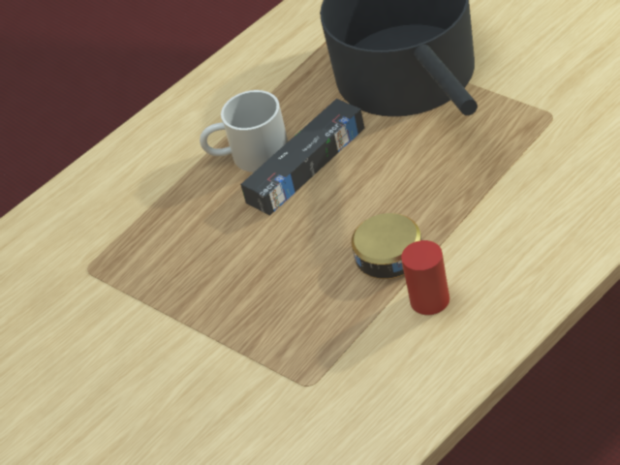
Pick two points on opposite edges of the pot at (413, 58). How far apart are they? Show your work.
Actual span ≈ 19.4 cm
Opposite edges: (330, 58), (474, 58)
Apparent span = 474 - 330 = 144 px
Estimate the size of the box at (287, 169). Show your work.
Actual span ≈ 19.7 cm
Opposite edges: (249, 205), (356, 107)
Apparent span = √((356 - 249)² + (205 - 107)²) = 145 px
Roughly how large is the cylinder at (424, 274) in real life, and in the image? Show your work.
Actual span ≈ 9.0 cm
Opposite edges: (419, 240), (431, 314)
Apparent span = √((431 - 419)² + (314 - 240)²) = 75 px
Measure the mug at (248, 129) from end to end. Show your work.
Actual span ≈ 10.2 cm
Opposite edges: (223, 155), (277, 101)
Apparent span = √((277 - 223)² + (155 - 101)²) = 76 px
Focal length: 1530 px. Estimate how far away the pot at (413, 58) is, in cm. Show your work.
Depth = focal length × actual span / apparent span = 1530 × 19.4 / 144 = 206.1 cm
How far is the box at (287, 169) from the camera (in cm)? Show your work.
Depth = focal length × actual span / apparent span = 1530 × 19.7 / 145 = 207.9 cm
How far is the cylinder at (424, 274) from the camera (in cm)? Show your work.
Depth = focal length × actual span / apparent span = 1530 × 9.0 / 75 = 183.6 cm
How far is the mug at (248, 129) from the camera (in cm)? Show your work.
Depth = focal length × actual span / apparent span = 1530 × 10.2 / 76 = 205.3 cm
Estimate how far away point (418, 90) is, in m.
2.027
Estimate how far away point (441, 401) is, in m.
1.716
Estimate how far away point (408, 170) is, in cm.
198.4
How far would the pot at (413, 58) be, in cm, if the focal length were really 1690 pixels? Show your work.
Depth = focal length × actual span / apparent span = 1690 × 19.4 / 144 = 227.7 cm
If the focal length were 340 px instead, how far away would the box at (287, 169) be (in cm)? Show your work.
Depth = focal length × actual span / apparent span = 340 × 19.7 / 145 = 46.2 cm
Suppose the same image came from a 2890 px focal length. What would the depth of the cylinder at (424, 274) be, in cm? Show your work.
Depth = focal length × actual span / apparent span = 2890 × 9.0 / 75 = 346.8 cm
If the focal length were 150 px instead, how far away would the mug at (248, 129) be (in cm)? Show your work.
Depth = focal length × actual span / apparent span = 150 × 10.2 / 76 = 20.1 cm
